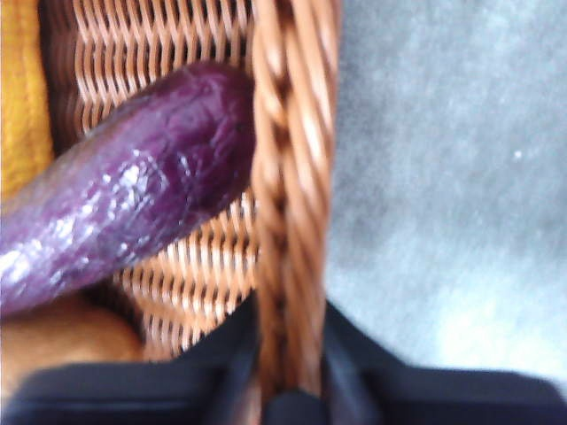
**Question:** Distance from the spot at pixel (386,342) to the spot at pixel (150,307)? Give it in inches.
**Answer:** 4.0

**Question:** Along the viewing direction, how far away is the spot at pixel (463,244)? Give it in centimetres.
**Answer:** 12.2

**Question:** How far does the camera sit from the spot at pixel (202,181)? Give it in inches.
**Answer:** 4.1

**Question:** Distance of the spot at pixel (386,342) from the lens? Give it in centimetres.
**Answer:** 14.0

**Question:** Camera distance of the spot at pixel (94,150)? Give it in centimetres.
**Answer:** 10.8

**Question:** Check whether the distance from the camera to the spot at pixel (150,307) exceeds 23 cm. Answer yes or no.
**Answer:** no

